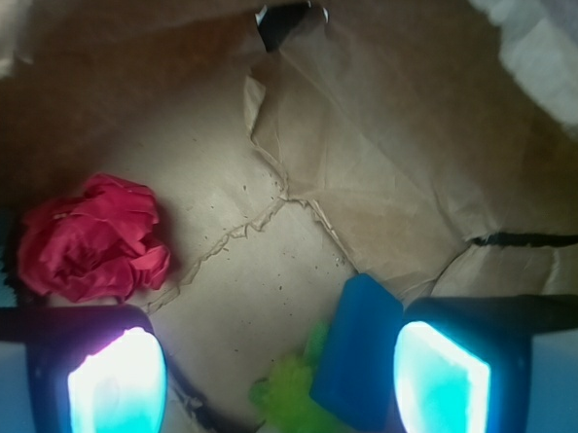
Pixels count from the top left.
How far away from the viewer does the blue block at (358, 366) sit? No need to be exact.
The camera sees the blue block at (358, 366) at a depth of 5 in.

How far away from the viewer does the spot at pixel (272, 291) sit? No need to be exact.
The camera sees the spot at pixel (272, 291) at a depth of 7 in.

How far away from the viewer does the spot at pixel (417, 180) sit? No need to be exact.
The camera sees the spot at pixel (417, 180) at a depth of 7 in.

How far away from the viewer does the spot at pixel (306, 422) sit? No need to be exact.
The camera sees the spot at pixel (306, 422) at a depth of 5 in.

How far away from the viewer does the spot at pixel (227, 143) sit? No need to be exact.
The camera sees the spot at pixel (227, 143) at a depth of 7 in.

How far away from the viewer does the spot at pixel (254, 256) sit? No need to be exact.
The camera sees the spot at pixel (254, 256) at a depth of 7 in.

